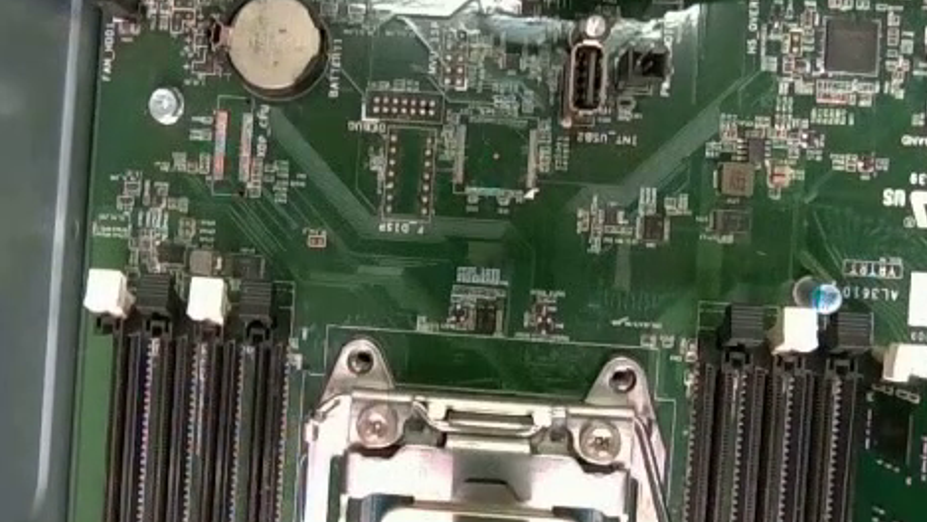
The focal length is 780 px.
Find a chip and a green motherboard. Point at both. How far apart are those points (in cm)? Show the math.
Chip: pixel (852, 42), depth ≈ 16.6 cm
Green motherboard: pixel (512, 167), depth ≈ 16.8 cm
Difference across the image ≈ 7.7 cm
Depth difference = 16.8 - 16.6 = 0.2 cm
Total distance = √(difference across the image² + depth difference²) = √(7.7² + 0.2²) = 7.7 cm
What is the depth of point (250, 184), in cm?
17.0
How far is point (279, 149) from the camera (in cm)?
17.0
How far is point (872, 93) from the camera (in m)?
0.166
